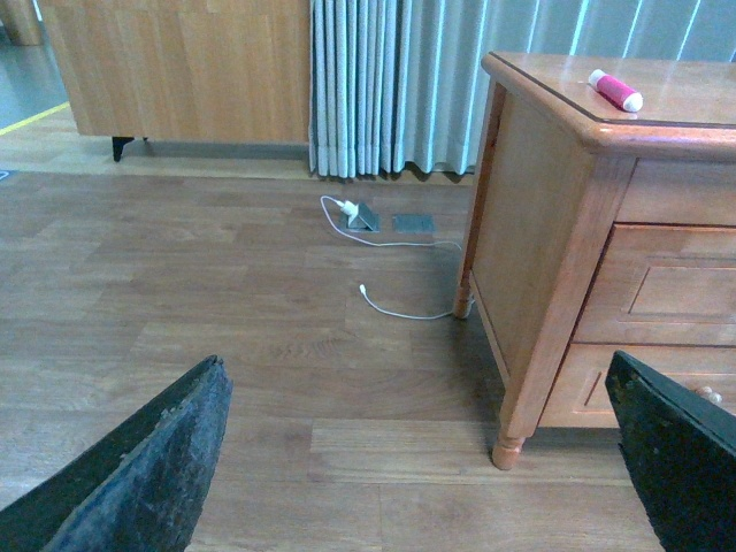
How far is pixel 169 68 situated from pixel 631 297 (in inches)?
59.20

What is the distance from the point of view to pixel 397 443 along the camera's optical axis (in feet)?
2.332

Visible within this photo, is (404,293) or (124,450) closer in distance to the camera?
(124,450)

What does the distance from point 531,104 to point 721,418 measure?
487mm

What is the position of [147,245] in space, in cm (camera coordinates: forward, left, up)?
(115.5, 55.6, 9.4)

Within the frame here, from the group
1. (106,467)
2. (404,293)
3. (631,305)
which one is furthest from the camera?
(404,293)

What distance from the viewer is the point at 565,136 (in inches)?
17.76

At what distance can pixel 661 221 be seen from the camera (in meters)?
0.429

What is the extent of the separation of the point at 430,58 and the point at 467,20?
0.143 m

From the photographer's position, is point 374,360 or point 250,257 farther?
point 250,257

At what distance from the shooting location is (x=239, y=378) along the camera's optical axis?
2.677ft

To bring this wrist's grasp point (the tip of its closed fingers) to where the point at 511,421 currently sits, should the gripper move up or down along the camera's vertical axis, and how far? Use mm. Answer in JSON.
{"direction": "down", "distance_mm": 162}

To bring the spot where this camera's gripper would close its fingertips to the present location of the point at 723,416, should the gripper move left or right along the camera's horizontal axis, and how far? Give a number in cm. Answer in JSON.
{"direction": "right", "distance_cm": 5.2}

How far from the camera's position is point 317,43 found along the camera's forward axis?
1.304 m

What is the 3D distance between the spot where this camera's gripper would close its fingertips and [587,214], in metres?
0.384

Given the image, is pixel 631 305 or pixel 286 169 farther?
pixel 286 169

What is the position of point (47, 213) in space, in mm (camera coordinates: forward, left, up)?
(1267, 893, 193)

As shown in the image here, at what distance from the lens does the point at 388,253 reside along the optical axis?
1.173 metres

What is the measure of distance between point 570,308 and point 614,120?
7.70 inches

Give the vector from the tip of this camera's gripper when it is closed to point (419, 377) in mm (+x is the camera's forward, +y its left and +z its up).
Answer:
(731, -84, -151)

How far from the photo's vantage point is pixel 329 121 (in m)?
1.412

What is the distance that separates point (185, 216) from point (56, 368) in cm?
57.9

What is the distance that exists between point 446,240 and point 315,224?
36.5 centimetres

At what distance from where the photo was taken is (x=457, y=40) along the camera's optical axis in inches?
53.49

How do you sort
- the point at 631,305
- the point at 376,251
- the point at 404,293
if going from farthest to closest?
the point at 376,251 → the point at 404,293 → the point at 631,305

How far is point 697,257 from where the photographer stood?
1.479 ft

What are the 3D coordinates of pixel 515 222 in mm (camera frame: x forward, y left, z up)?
(618, -199, 81)
